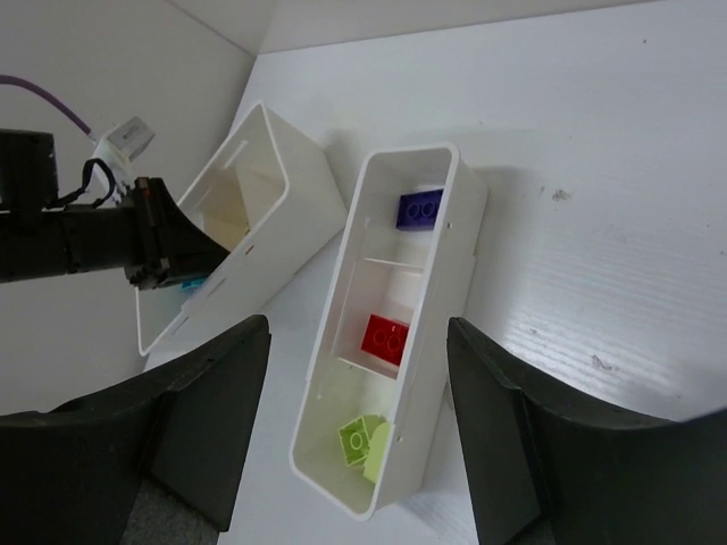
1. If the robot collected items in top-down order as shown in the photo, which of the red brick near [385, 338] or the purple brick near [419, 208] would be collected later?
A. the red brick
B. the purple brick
A
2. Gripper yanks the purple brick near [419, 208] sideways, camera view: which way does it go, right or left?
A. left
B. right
A
